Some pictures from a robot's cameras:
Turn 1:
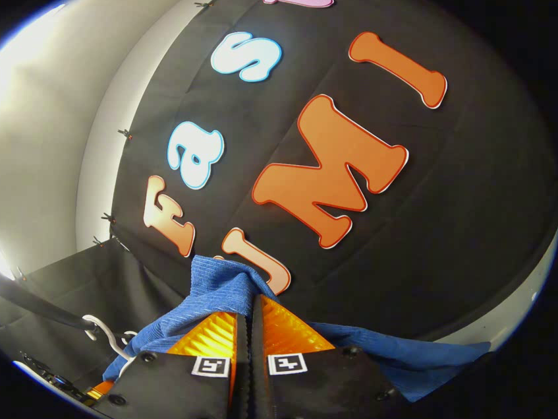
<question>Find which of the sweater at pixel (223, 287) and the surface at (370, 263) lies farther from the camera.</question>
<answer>The surface at (370, 263).</answer>
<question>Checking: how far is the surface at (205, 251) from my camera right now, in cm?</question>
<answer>~77.3 cm.</answer>
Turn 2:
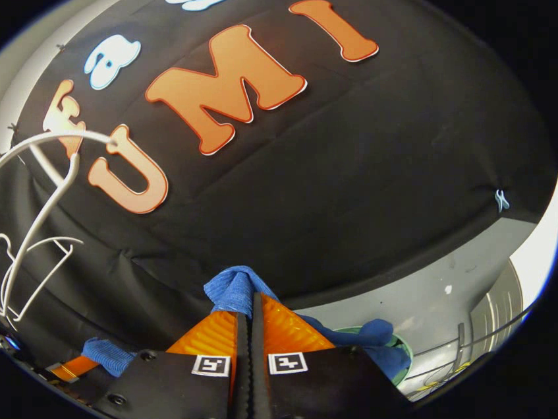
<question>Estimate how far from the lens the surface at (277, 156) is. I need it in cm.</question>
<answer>~59.6 cm.</answer>
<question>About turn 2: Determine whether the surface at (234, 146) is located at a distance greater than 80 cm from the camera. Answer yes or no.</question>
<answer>No.</answer>
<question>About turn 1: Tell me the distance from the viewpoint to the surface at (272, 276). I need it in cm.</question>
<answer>~71.1 cm.</answer>
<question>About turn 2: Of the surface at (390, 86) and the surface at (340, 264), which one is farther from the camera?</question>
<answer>The surface at (340, 264).</answer>
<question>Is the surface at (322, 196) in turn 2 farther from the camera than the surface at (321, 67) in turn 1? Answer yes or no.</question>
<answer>Yes.</answer>
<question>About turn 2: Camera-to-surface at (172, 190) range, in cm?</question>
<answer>~62.0 cm.</answer>
